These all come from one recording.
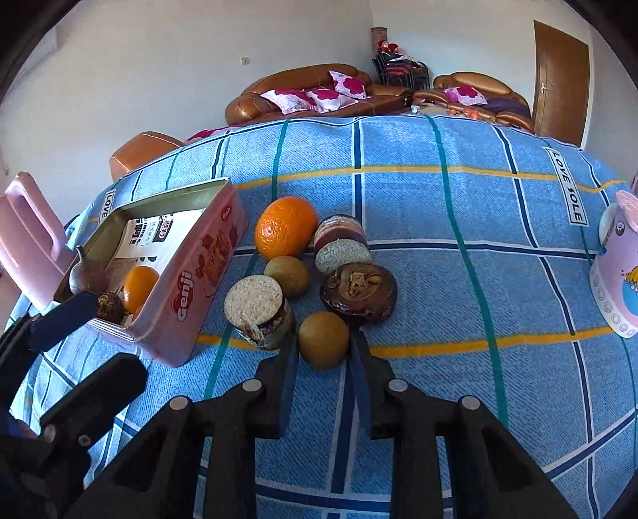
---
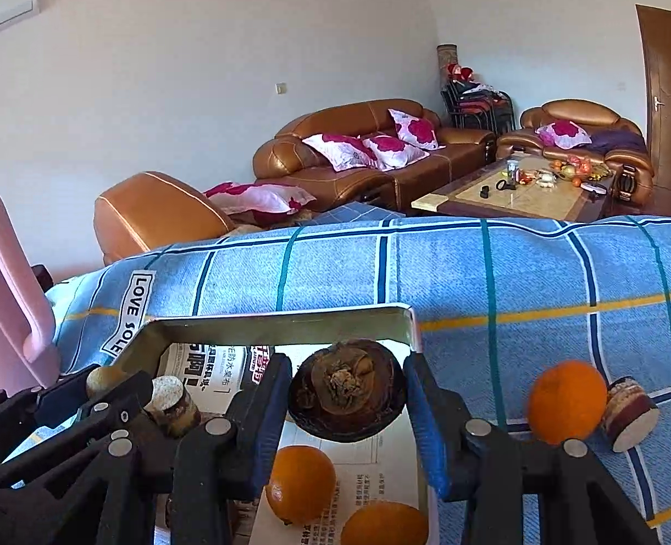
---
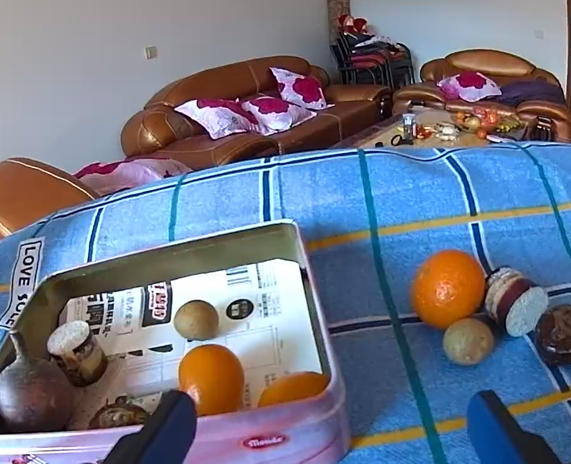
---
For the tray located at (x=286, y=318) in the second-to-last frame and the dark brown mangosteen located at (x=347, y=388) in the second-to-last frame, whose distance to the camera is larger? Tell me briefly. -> My answer is the tray.
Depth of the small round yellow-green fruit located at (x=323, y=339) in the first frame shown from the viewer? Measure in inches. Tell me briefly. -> Around 4.3 inches.
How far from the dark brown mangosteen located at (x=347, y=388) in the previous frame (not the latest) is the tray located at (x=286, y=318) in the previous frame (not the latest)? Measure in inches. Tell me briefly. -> Just about 4.6 inches.
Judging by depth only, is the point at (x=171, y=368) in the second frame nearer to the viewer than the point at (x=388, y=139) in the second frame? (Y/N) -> Y.
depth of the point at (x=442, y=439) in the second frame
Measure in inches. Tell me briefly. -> About 2.7 inches.
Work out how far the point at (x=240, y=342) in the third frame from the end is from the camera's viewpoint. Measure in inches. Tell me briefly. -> Estimated at 5.4 inches.
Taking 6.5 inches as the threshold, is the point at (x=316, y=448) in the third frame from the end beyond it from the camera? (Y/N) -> N.
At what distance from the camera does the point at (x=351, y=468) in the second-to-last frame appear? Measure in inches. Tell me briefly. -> 6.2 inches, roughly.
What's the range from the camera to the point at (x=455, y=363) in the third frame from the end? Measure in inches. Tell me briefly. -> It's roughly 4.2 inches from the lens.
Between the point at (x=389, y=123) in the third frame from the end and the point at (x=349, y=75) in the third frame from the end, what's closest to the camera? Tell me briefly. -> It's the point at (x=389, y=123) in the third frame from the end.
